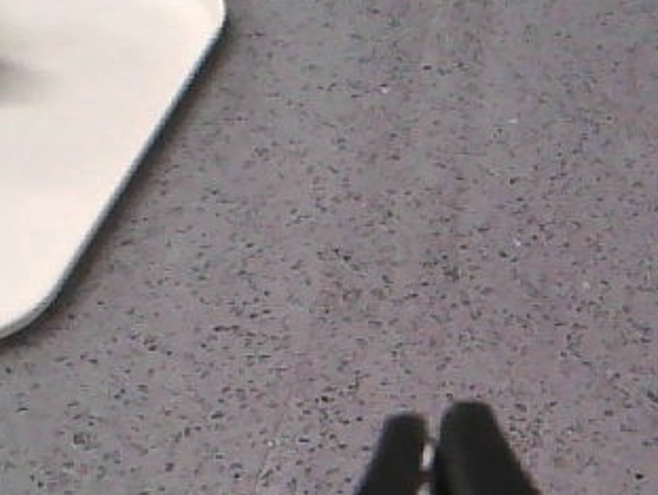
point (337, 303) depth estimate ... 38cm
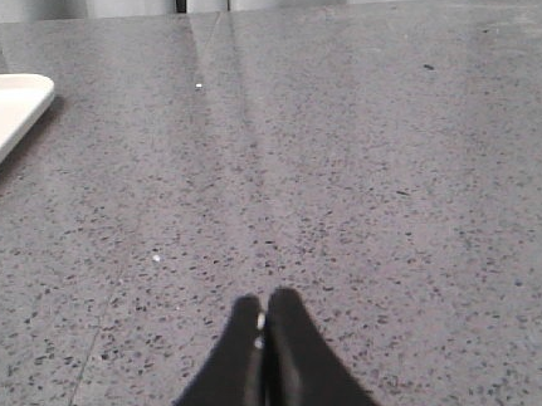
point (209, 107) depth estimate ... 40cm
